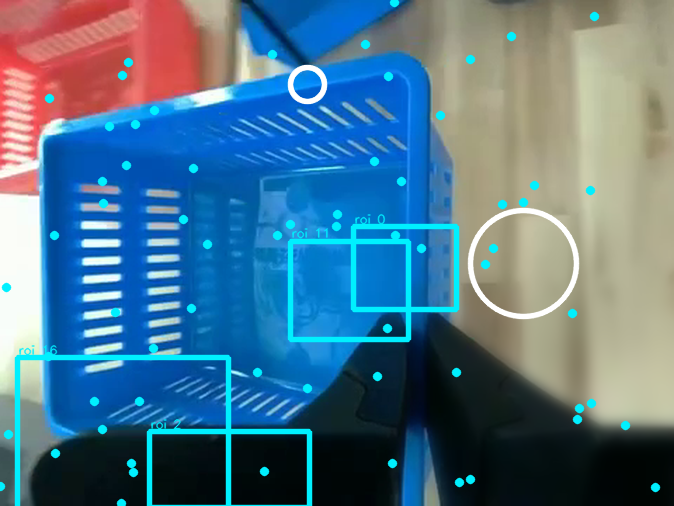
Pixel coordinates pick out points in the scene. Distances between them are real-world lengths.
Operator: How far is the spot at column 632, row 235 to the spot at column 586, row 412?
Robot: Roughly 129 millimetres.
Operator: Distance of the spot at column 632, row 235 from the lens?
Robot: The spot at column 632, row 235 sits about 303 millimetres away.
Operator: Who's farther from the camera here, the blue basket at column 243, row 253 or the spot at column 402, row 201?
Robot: Probably the blue basket at column 243, row 253.
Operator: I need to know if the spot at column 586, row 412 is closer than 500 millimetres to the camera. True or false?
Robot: True
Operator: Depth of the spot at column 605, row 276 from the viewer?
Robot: It's 306 millimetres away.
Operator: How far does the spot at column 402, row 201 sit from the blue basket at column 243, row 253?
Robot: Roughly 77 millimetres in a straight line.
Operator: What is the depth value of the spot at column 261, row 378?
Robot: Somewhere near 197 millimetres.
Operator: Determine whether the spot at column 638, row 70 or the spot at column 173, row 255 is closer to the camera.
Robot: The spot at column 173, row 255 is nearer.
